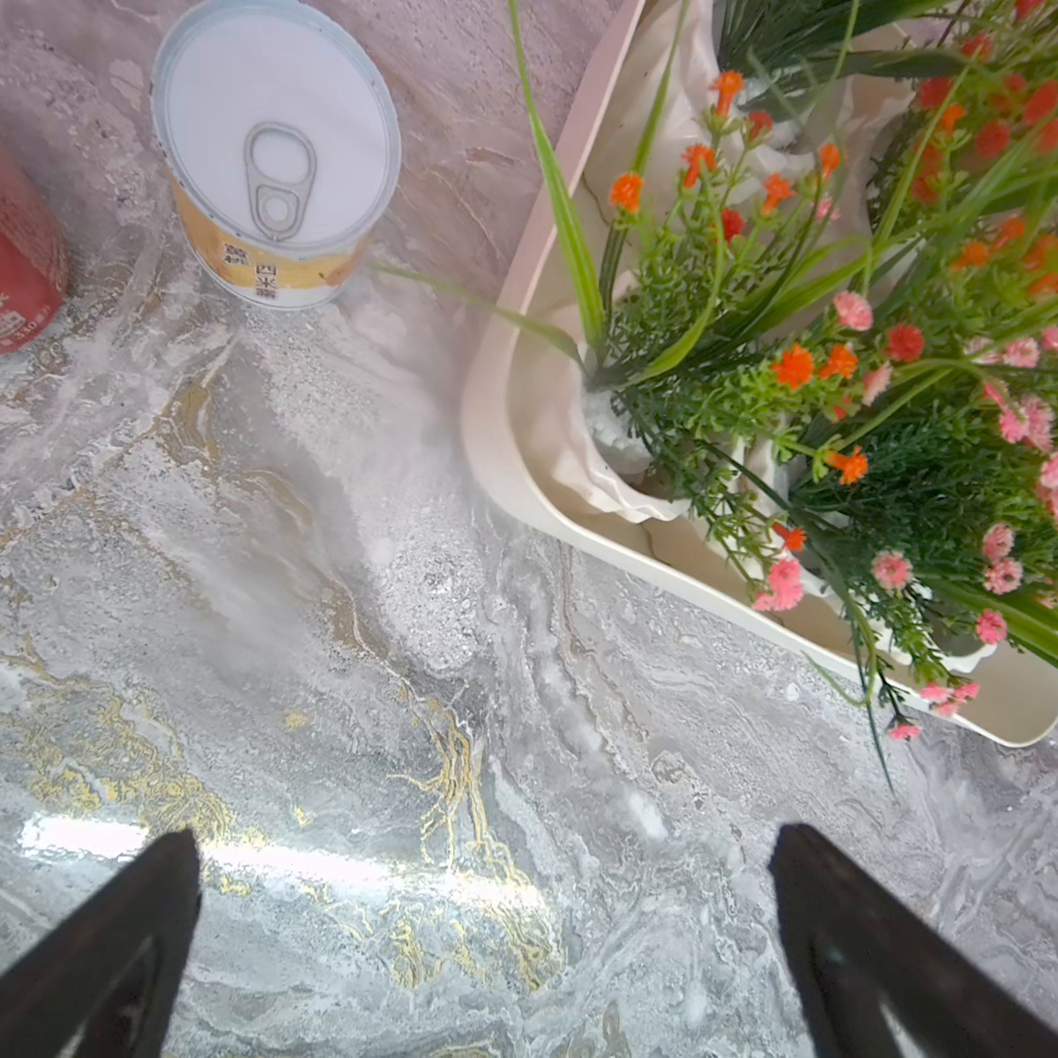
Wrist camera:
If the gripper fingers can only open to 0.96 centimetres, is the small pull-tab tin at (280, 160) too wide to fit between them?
Yes.
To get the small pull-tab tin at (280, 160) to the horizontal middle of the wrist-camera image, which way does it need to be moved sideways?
Right.
